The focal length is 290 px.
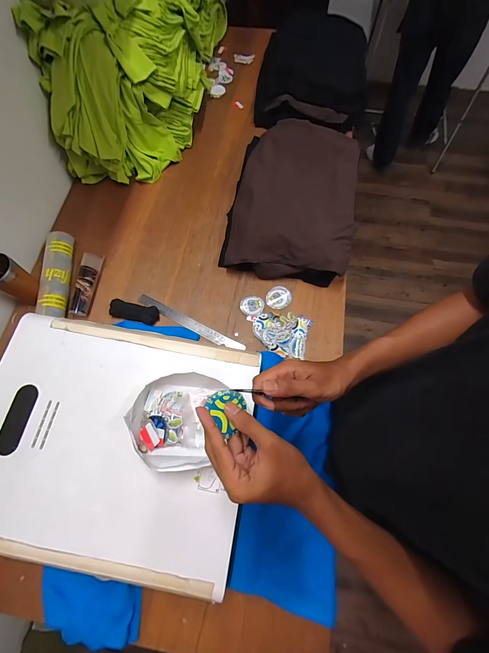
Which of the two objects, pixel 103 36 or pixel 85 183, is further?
pixel 85 183

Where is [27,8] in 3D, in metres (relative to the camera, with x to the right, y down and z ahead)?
(-0.525, -0.768, 0.693)

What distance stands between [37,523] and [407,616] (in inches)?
21.26

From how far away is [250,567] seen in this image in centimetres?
55.6

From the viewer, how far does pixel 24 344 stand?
0.57m

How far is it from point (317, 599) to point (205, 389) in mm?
466

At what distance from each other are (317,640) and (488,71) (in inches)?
115.08

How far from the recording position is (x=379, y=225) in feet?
5.89

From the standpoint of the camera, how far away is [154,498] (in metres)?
0.49

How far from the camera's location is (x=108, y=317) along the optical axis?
78.0cm

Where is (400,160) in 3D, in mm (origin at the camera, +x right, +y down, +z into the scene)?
(1084, -1156, 1993)

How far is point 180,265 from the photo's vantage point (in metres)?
0.84

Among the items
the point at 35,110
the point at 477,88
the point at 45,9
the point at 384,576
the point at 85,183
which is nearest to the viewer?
the point at 384,576

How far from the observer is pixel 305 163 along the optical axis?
2.865 feet

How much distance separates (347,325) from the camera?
5.197 feet

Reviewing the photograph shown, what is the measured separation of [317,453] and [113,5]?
3.914ft

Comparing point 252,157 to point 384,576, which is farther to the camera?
point 252,157

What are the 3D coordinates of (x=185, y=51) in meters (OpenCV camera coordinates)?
(-0.182, -0.851, 0.888)

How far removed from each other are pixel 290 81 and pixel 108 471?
1.16 m

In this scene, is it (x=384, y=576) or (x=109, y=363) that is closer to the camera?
(x=384, y=576)

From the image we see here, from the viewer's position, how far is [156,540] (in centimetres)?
46.7

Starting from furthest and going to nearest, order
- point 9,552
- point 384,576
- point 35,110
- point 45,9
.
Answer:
point 35,110 > point 45,9 > point 9,552 > point 384,576

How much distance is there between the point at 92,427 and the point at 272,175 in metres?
0.81
